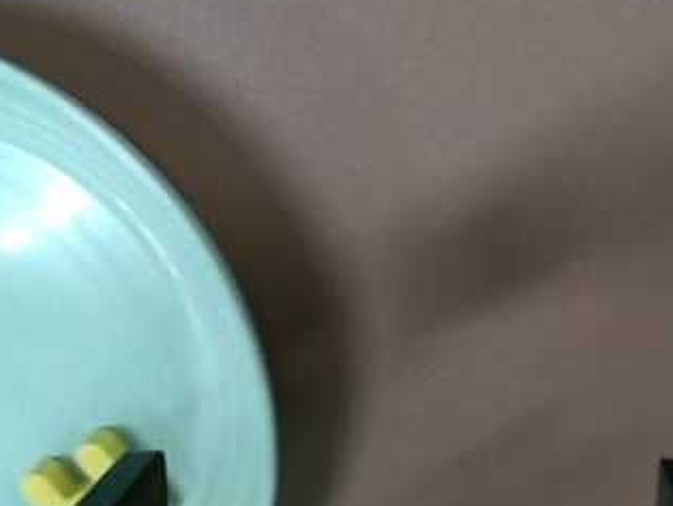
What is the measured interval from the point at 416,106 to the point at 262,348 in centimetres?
7.9

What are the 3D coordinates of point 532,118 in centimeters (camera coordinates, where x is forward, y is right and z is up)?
(19.3, 4.7, 3.2)

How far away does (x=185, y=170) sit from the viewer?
0.219 m

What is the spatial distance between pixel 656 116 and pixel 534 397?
0.081m

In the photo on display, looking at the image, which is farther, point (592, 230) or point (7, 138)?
point (7, 138)

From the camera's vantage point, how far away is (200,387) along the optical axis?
0.233 m

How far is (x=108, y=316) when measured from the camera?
9.20 inches

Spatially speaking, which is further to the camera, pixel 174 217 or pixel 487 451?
pixel 487 451

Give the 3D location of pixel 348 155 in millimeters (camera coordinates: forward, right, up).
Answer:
(207, 3, 24)

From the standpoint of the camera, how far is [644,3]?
0.178 m

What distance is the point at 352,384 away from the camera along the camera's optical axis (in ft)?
0.752

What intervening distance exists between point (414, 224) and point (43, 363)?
11.1 cm

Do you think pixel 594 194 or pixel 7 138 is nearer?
pixel 594 194

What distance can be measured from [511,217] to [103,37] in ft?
0.361

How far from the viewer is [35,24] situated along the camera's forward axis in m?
0.216

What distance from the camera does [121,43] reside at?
21.2 cm

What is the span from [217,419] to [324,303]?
0.043m

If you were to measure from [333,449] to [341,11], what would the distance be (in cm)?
11.9

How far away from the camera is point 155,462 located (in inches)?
6.12

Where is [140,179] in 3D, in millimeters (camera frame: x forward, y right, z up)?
(191, -42, 17)

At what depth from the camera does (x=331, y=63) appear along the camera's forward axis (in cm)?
20.1
